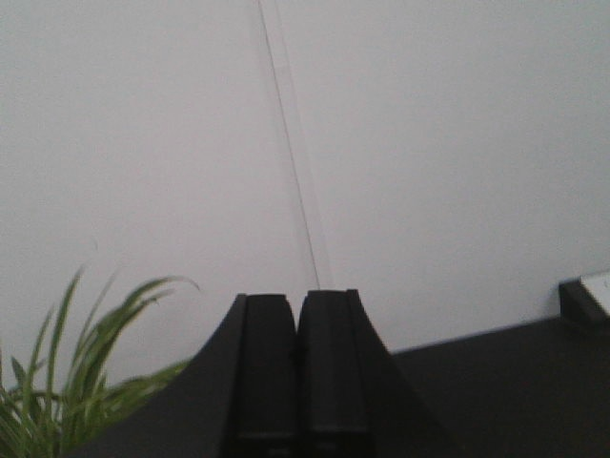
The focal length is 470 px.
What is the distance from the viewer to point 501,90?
82.8 centimetres

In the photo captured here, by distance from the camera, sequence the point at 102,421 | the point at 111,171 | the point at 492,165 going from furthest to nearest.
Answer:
the point at 492,165 → the point at 111,171 → the point at 102,421

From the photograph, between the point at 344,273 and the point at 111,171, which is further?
the point at 344,273

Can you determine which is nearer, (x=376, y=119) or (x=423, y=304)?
(x=376, y=119)

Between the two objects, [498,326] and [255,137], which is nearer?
[255,137]

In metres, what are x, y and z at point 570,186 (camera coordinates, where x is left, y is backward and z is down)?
(-0.498, -0.869, -0.040)

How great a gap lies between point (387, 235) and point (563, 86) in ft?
1.325

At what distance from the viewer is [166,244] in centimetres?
80.5

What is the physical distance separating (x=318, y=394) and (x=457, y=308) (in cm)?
87.1

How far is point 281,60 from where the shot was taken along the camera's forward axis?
30.60 inches

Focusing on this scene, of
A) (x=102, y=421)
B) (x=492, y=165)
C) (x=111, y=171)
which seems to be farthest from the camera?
(x=492, y=165)

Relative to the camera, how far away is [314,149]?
808 millimetres

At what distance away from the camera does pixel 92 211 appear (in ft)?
2.570

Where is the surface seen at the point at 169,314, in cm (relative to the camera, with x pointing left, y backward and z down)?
(22.3, -82.6, 18.5)

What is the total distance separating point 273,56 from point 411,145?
0.920 feet

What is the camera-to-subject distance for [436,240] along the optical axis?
2.815 ft

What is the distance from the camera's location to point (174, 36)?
756 mm

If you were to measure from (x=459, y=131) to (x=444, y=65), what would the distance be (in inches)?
4.55

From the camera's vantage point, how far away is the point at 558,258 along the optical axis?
890mm

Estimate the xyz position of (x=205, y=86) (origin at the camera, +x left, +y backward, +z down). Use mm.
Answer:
(149, -772, -200)

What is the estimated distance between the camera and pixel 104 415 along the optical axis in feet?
1.516

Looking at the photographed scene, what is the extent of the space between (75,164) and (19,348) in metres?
0.331

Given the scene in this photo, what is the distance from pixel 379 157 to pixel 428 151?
87 millimetres
